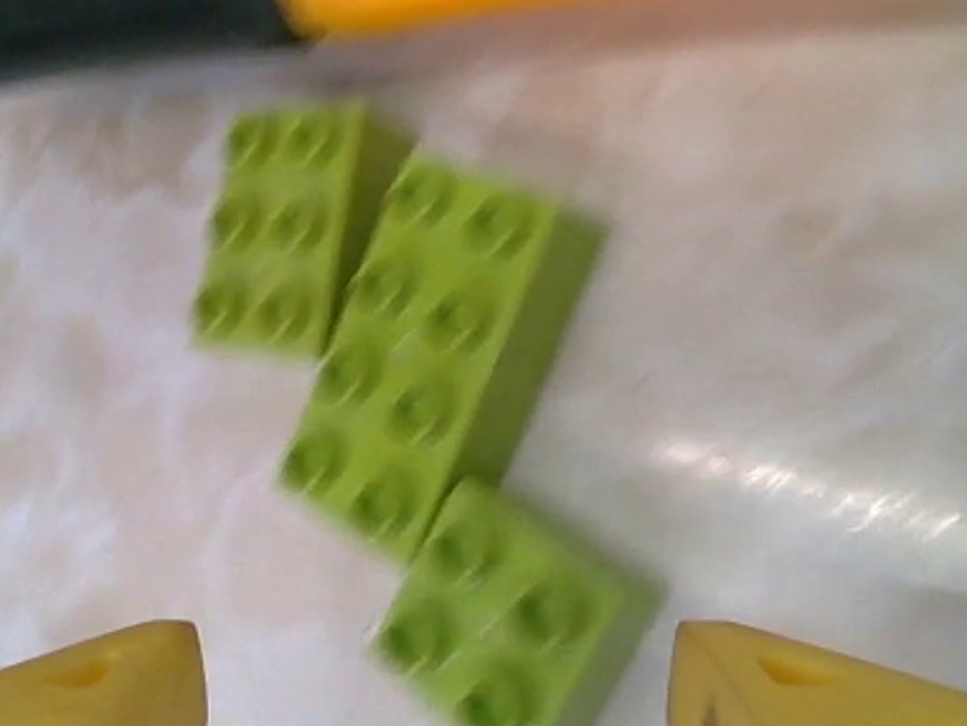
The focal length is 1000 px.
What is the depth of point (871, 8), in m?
0.153
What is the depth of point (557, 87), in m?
0.181
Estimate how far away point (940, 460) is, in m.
0.137
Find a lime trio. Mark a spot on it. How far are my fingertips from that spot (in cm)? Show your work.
Where the fingertips would meet: pixel (438, 672), depth ≈ 9.3 cm
Lime trio: pixel (432, 341), depth ≈ 15.9 cm
Ahead = object depth - fingertip depth = 15.9 - 9.3 = 6.6 cm
Right of the fingertips ≈ -0.1 cm
Down from the fingertips ≈ -2.8 cm
Total distance = sqrt(ahead^2 + right^2 + down^2) = sqrt(6.6^2 + (-0.1)^2 + (-2.8)^2) = 7.2 cm
